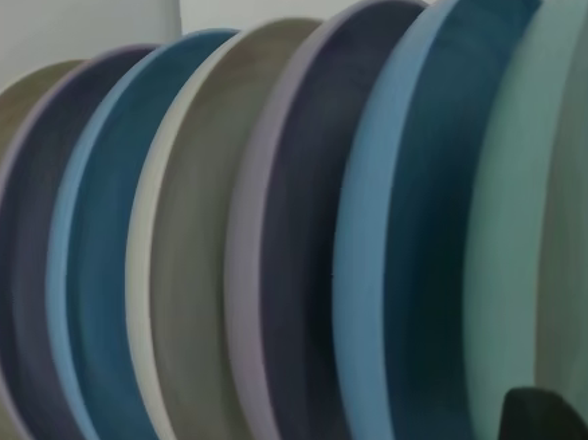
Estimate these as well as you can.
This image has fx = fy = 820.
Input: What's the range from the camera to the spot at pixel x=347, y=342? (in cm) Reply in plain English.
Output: The range from the camera to the spot at pixel x=347, y=342 is 22.4 centimeters.
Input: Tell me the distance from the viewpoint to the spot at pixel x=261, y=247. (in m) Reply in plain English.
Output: The spot at pixel x=261, y=247 has a depth from the camera of 0.238 meters.
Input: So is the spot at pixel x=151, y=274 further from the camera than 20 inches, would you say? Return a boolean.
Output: false
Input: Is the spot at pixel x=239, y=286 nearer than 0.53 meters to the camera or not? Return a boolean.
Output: true
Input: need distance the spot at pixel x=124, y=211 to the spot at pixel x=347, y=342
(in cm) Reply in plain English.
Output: The direct distance between the spot at pixel x=124, y=211 and the spot at pixel x=347, y=342 works out to 10.9 centimeters.
